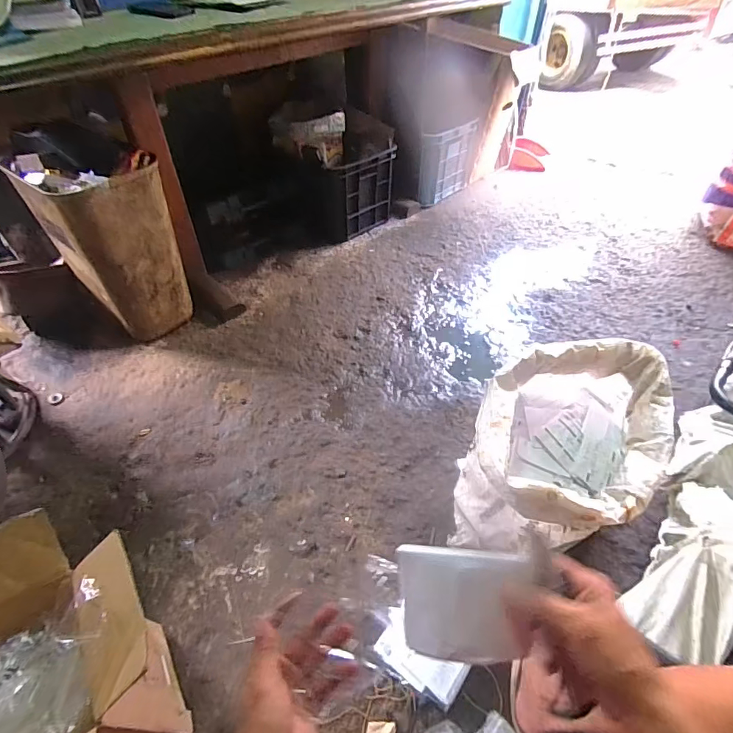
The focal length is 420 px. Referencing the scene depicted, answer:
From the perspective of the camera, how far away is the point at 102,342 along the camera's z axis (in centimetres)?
128.8

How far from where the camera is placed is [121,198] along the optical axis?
0.998 meters

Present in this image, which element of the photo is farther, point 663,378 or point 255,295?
point 255,295

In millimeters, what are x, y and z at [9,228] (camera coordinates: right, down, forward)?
(-1076, -416, 1248)

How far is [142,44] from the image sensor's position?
80.0 centimetres

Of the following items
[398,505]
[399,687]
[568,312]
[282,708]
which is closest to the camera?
[282,708]

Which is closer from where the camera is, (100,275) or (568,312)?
(100,275)

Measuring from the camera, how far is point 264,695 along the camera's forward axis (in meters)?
0.367

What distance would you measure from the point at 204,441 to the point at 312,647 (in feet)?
2.457

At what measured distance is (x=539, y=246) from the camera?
67.64 inches

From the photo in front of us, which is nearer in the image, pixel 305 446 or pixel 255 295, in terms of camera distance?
pixel 305 446

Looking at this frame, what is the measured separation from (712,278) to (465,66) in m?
1.190

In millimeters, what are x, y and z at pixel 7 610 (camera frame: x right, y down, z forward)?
(-443, 301, 509)

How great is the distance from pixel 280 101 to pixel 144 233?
957mm

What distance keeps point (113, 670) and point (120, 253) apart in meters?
0.946

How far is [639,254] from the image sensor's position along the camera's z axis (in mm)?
1657

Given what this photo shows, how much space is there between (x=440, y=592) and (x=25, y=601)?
20.70 inches

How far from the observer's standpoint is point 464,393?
3.947 ft

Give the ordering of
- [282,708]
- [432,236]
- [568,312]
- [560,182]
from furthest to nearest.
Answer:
[560,182] > [432,236] > [568,312] > [282,708]

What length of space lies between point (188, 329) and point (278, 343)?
302 mm

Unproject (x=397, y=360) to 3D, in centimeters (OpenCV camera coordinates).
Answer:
(9.3, -1.8, 130.5)

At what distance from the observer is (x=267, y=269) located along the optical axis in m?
1.594

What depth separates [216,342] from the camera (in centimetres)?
133.8
